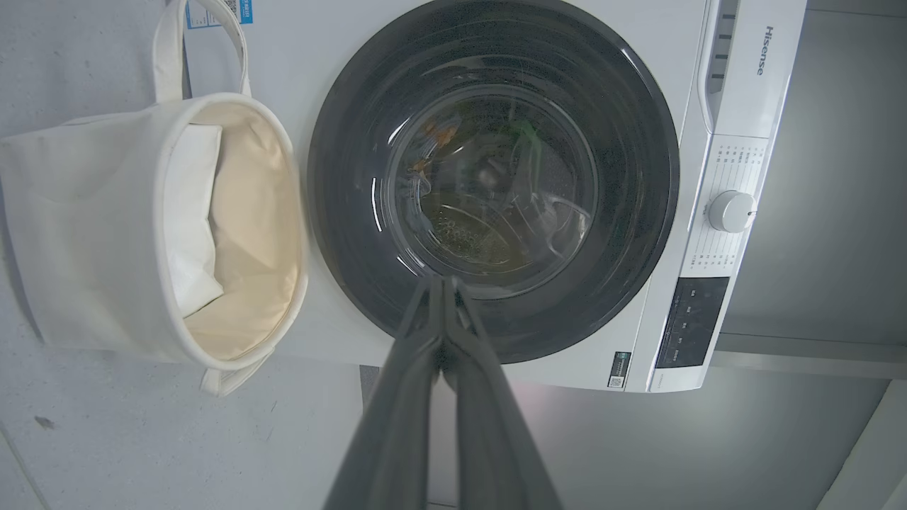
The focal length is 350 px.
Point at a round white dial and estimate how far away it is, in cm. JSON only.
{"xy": [731, 212], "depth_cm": 45.4}
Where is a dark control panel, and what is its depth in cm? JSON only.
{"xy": [690, 322], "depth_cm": 52.2}
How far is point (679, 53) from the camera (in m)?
0.409
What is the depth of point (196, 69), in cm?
48.4
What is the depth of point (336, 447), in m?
1.228
